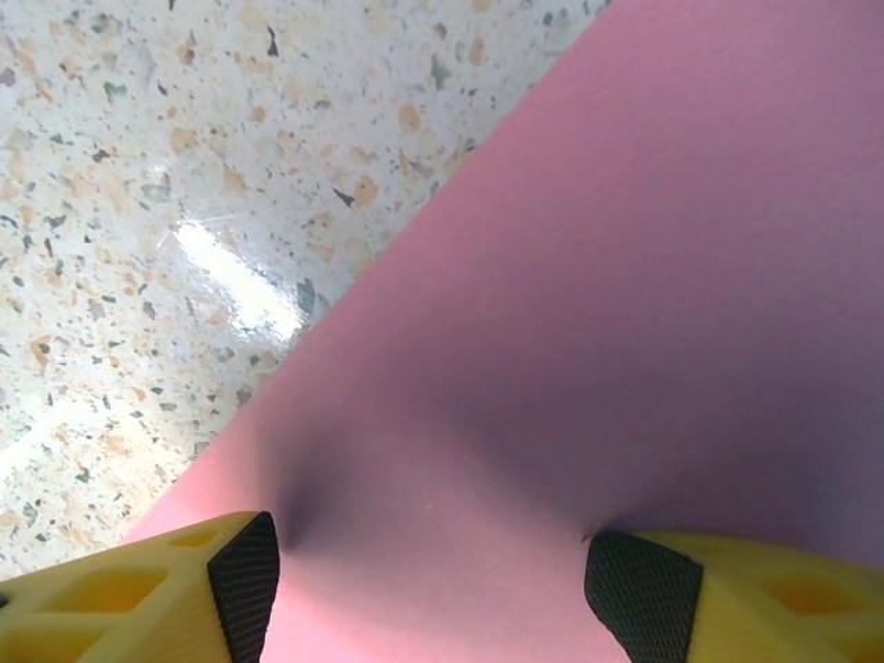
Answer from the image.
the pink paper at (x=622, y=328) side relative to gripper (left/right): Right
